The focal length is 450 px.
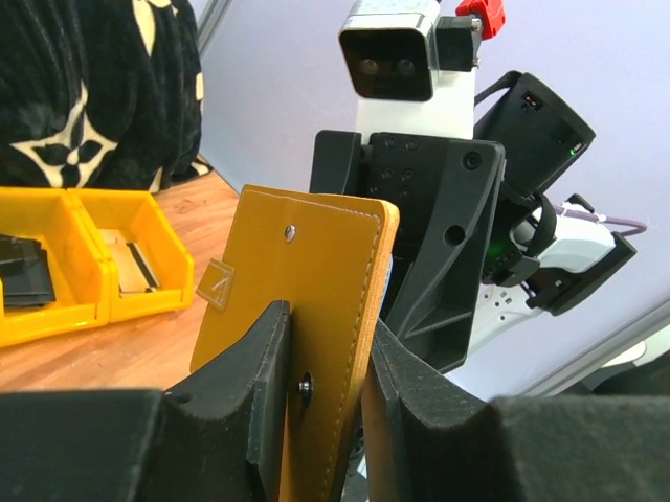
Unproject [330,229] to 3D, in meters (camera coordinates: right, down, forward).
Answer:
(-0.001, -0.006, 0.130)

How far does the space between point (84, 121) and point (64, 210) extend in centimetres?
12.0

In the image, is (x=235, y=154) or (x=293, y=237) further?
(x=235, y=154)

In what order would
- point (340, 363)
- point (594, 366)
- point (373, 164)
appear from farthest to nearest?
point (594, 366)
point (373, 164)
point (340, 363)

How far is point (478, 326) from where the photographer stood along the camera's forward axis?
57.4 cm

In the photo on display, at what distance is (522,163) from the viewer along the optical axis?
0.839 feet

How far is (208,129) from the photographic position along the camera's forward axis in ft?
3.443

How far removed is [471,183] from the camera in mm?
185

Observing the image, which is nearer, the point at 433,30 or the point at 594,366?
the point at 433,30

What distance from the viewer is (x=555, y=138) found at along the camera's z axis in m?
0.246

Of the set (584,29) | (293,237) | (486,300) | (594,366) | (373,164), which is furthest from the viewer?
(594,366)

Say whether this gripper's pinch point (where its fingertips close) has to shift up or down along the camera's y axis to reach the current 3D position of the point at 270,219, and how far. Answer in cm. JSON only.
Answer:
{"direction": "up", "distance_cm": 3.1}

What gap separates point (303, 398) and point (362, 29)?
6.10 inches

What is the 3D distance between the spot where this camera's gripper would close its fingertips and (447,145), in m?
0.097

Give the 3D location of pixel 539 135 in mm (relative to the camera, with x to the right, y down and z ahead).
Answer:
(112, -63, 248)

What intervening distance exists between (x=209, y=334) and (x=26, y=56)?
49.4 centimetres

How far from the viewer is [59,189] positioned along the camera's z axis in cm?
56.2

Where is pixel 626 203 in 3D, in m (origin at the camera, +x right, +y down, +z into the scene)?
(0.479, -0.078, 0.741)

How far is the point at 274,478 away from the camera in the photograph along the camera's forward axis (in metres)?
0.105

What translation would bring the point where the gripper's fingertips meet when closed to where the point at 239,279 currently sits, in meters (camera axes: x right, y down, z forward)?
(-0.034, -0.009, 0.019)

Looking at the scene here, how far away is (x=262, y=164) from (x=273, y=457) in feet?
3.159

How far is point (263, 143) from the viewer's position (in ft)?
3.292

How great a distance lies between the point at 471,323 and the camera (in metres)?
0.205

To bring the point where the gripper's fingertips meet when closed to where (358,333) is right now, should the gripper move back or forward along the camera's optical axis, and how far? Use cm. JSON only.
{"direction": "back", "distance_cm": 3.6}

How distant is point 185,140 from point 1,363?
0.469m

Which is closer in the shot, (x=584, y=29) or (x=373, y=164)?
(x=373, y=164)

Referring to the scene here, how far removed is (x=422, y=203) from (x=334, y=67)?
2.520 feet
